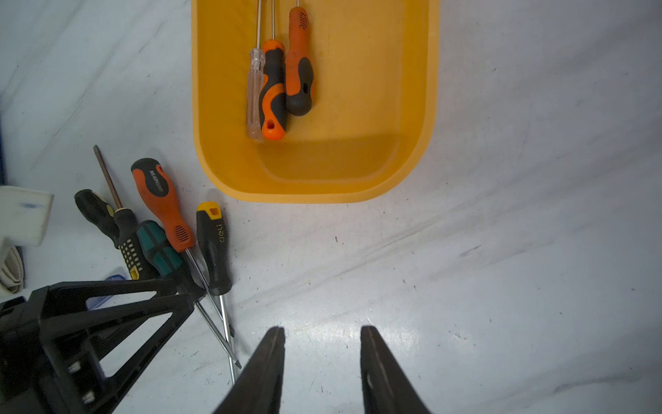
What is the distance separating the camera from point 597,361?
16.1cm

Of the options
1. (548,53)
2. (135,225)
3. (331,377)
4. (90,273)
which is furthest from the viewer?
(90,273)

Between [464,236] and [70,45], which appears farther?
[70,45]

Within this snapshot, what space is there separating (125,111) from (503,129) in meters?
0.391

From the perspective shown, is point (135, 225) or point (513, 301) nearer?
point (513, 301)

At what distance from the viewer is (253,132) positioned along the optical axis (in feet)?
0.699

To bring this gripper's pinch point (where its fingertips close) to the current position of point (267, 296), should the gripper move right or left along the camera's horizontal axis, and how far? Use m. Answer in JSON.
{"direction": "left", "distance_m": 0.056}

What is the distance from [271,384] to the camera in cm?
7.2

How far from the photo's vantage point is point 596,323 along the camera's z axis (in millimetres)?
161

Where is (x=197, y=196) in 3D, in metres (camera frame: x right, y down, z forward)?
(-0.137, -0.010, 0.252)

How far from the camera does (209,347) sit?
0.250m

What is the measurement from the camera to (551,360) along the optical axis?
0.168m

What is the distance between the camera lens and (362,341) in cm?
9.0

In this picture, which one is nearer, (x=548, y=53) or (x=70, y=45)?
(x=548, y=53)

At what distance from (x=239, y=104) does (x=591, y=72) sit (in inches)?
10.39

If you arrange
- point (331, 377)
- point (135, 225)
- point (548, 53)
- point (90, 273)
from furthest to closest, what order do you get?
1. point (90, 273)
2. point (135, 225)
3. point (331, 377)
4. point (548, 53)

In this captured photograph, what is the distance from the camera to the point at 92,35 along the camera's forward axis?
0.292 m

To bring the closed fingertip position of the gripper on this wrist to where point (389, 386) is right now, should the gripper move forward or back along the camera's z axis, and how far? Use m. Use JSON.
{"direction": "back", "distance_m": 0.032}

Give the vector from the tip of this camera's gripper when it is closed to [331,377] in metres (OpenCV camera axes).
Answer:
(0.008, 0.096, 0.118)

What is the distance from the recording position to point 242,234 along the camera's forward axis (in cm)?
23.7

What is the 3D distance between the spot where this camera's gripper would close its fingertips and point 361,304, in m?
0.118

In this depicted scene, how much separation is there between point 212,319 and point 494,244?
272mm

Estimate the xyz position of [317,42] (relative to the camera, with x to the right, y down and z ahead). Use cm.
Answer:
(-0.5, -13.8, 20.8)

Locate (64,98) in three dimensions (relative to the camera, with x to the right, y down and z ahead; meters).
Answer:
(-0.345, -0.136, 0.308)

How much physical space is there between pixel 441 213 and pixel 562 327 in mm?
110

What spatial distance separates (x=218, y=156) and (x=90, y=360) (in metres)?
0.139

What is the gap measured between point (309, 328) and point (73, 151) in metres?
0.373
